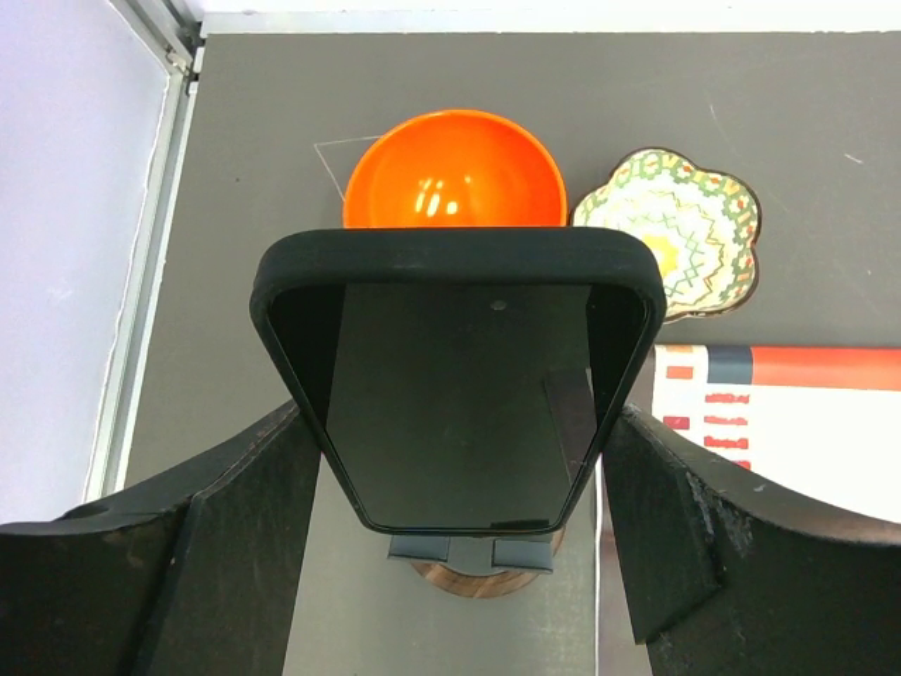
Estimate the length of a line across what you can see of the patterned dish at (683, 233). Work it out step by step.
Actual span ≈ 9.6 cm
Edges: (620, 163), (746, 295)
Span in pixels = √((746 - 620)² + (295 - 163)²) = 182 px
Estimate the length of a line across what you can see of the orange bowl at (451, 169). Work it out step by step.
Actual span ≈ 10.5 cm
Edges: (355, 168), (558, 168)
Span in pixels = 558 - 355 = 203 px
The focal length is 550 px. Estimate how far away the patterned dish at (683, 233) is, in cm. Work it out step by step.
Distance from the camera = focal length · actual span / span in pixels = 550 · 9.6 / 182 = 29.0 cm
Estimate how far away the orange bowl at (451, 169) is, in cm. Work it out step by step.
Distance from the camera = focal length · actual span / span in pixels = 550 · 10.5 / 203 = 28.4 cm
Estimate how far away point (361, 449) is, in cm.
14.0
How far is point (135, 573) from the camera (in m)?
0.063
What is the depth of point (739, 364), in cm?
29.4
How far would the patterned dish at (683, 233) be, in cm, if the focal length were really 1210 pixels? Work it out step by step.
Distance from the camera = focal length · actual span / span in pixels = 1210 · 9.6 / 182 = 63.8 cm
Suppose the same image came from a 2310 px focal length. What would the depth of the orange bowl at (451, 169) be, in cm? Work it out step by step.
Distance from the camera = focal length · actual span / span in pixels = 2310 · 10.5 / 203 = 119.5 cm
